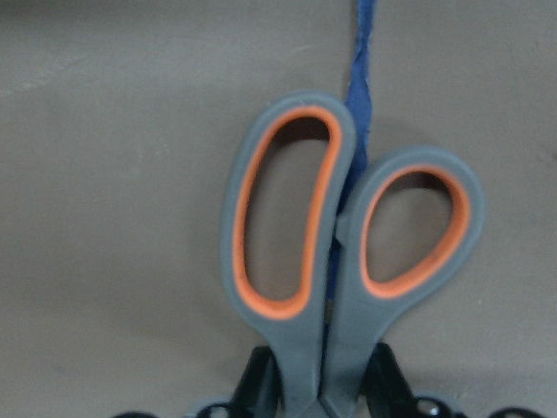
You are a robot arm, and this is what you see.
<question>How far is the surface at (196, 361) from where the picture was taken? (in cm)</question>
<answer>15.0 centimeters</answer>
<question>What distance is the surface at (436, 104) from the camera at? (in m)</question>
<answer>0.139 meters</answer>
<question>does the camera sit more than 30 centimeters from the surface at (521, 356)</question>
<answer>No</answer>
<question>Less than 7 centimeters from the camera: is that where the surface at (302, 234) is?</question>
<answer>No</answer>
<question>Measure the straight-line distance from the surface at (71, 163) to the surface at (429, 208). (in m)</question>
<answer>0.114 meters</answer>
